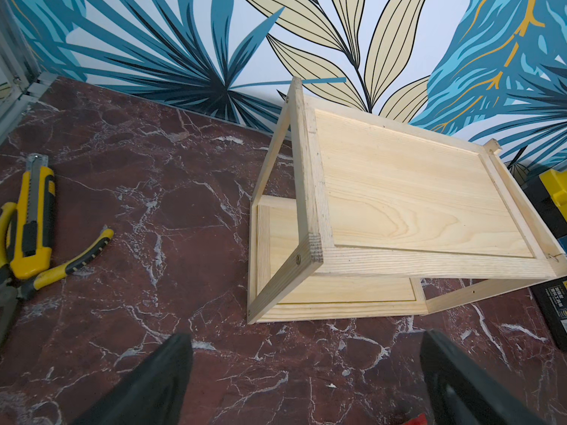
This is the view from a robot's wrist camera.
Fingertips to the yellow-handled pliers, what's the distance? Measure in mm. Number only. 351
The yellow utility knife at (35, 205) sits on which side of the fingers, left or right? left
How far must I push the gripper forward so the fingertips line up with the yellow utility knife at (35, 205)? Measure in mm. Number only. 203
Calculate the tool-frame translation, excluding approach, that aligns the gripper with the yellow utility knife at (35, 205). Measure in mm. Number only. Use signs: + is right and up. [-323, -54]
